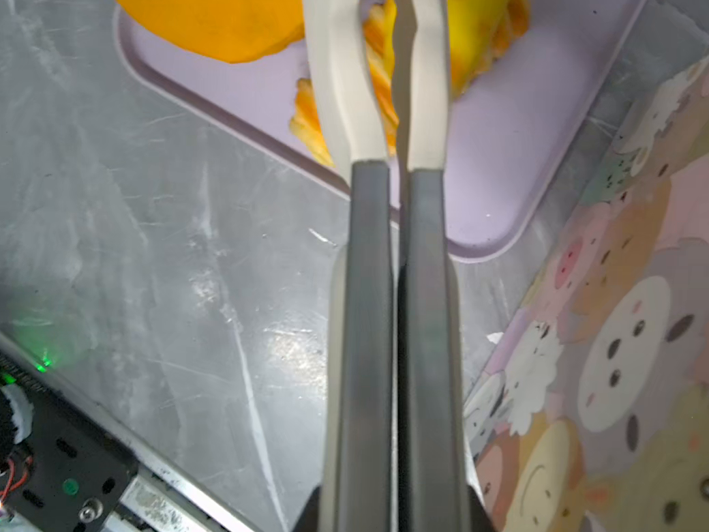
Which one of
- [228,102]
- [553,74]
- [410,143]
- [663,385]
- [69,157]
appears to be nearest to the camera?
[410,143]

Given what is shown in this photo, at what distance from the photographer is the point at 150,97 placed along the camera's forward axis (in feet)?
0.960

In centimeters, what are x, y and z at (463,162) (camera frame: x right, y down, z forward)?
(6.7, -5.9, 27.0)

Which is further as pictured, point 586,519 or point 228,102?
point 228,102

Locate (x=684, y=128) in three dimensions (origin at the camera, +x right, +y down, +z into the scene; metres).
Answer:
(0.137, -0.053, 0.178)

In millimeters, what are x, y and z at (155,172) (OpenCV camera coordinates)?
(-123, -56, 298)

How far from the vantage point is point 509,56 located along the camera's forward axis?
0.259 metres

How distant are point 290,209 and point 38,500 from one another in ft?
0.792

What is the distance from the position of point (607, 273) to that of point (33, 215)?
33.7 cm

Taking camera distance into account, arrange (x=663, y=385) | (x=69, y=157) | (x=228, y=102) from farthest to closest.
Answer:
(x=69, y=157), (x=228, y=102), (x=663, y=385)

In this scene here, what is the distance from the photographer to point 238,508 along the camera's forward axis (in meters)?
0.319

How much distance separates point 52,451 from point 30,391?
3.8 cm

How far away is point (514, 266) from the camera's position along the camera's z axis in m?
0.276

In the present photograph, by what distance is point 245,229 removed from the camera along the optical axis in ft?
0.969

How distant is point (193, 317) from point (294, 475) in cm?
11.7

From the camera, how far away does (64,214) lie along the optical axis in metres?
0.309

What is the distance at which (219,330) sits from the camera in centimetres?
30.6

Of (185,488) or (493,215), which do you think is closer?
(493,215)

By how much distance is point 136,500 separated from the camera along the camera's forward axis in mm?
324

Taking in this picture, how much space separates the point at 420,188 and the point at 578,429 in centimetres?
11.1

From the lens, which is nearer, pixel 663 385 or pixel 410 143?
pixel 410 143

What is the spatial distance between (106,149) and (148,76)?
0.177 ft

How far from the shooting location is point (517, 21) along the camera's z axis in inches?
9.01
